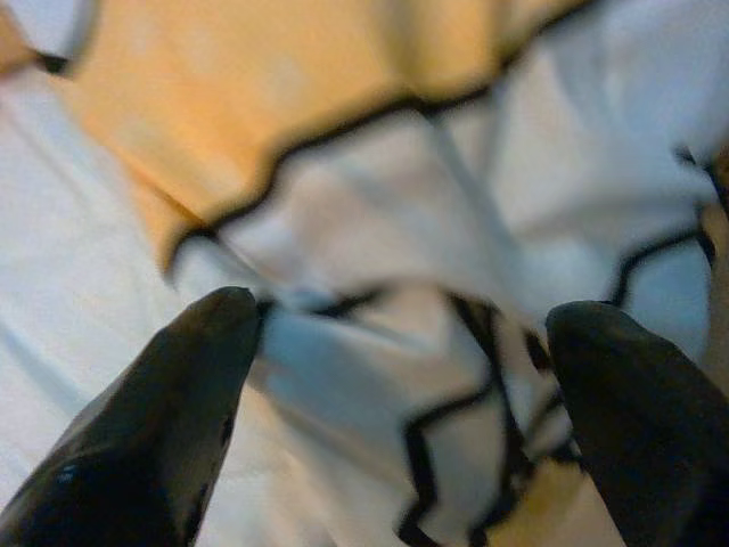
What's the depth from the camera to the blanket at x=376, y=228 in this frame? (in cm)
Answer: 9.9 centimetres or so.
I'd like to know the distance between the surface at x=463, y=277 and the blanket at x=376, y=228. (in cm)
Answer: 2.2 centimetres
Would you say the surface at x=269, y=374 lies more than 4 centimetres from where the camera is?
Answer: yes
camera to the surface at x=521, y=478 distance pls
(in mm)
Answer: I'd say 123 millimetres.
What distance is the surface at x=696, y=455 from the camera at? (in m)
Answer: The surface at x=696, y=455 sits about 0.059 metres away.
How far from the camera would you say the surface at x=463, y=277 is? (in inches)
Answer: Estimated at 4.0 inches.
